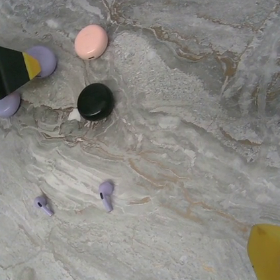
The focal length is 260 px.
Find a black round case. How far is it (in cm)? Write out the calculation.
Position in the image: (95, 102)
Opposite edges: (95, 82), (95, 121)
Span in pixels = 121 - 82 = 39 px
Real span: about 4.9 cm
Distance from the camera = focal length * real span / span in pixels = 260 * 4.9 / 39 = 32.7 cm
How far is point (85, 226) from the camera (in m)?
0.305
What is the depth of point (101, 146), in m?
0.321
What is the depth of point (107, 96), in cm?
31.6
